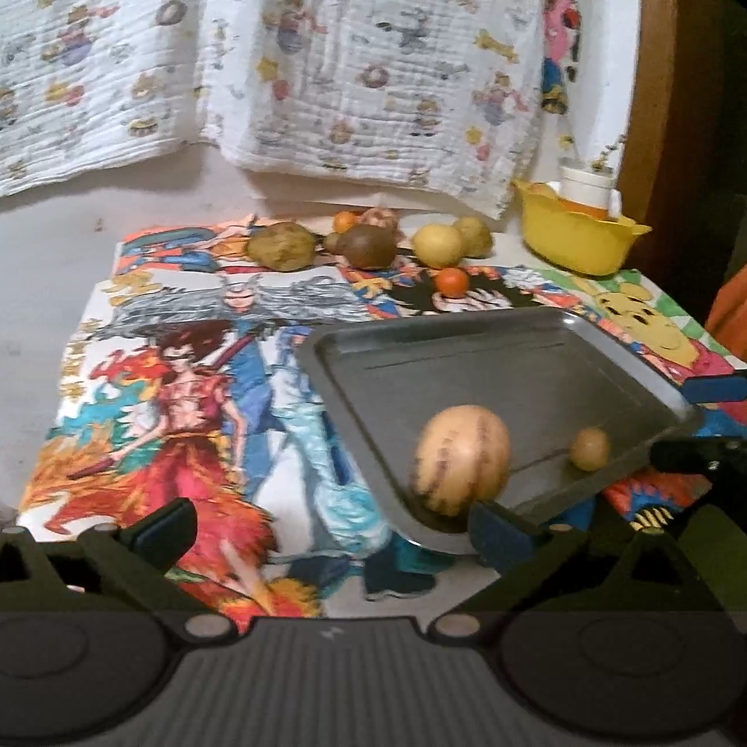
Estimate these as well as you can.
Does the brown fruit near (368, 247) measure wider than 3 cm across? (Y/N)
Y
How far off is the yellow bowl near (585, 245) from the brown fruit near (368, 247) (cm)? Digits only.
31.6
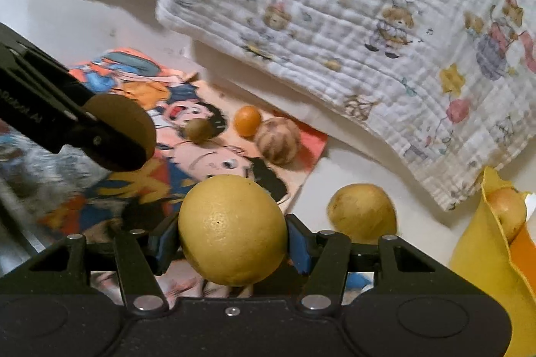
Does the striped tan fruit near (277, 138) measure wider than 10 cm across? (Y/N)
N
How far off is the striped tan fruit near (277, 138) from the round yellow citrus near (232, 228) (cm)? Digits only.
18.8
